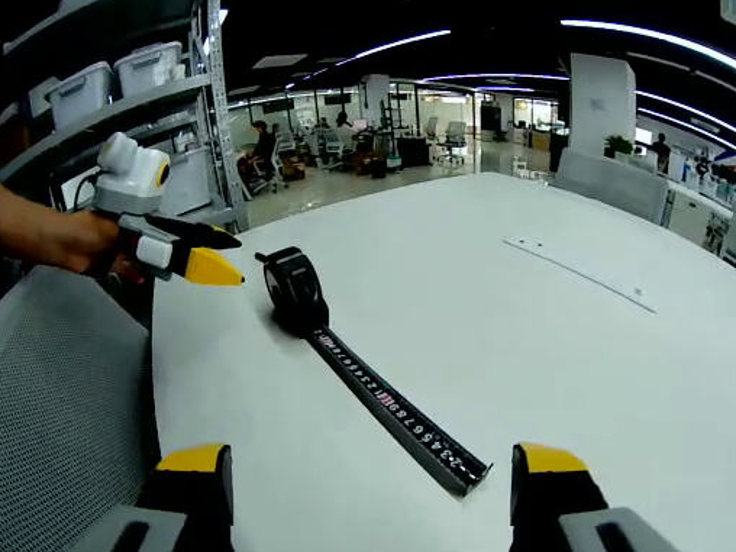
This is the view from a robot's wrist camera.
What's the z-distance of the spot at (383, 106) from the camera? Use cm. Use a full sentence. In camera coordinates, the spot at (383, 106) has a depth of 545.9 cm.
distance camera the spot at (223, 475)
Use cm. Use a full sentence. The camera is separated from the spot at (223, 475) by 8.1 cm.
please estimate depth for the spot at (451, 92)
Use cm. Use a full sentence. The z-distance from the camera to the spot at (451, 92) is 553.8 cm.
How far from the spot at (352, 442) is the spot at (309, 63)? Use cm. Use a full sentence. The straight-line distance between the spot at (309, 63) and the spot at (352, 442) is 649.9 cm.
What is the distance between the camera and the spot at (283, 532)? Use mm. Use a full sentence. From where the picture was taken, the spot at (283, 532) is about 146 mm away.
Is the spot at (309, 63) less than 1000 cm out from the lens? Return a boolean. True
